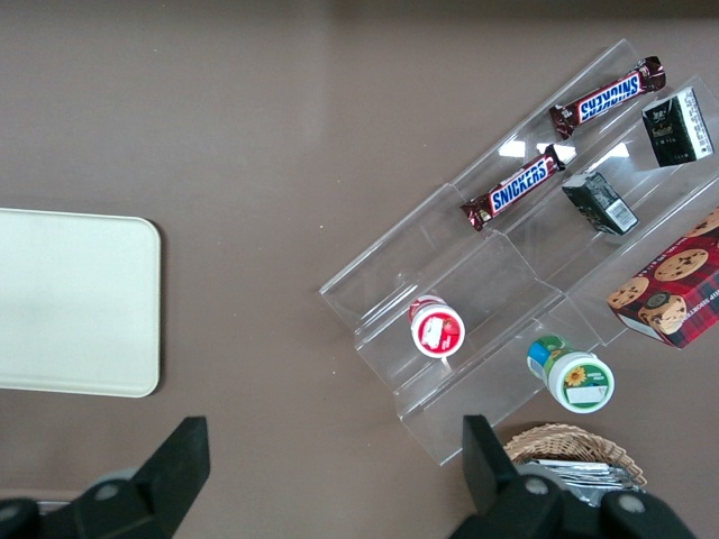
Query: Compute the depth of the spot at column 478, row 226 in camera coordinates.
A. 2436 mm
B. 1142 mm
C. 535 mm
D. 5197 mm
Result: C
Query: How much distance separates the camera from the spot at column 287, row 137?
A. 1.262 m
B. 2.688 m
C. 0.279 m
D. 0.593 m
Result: D
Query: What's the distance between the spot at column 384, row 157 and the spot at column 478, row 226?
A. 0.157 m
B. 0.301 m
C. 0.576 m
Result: A
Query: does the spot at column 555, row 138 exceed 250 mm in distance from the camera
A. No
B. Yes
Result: B
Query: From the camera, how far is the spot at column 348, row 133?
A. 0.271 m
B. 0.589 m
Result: B
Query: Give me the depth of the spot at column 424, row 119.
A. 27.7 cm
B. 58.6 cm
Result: B
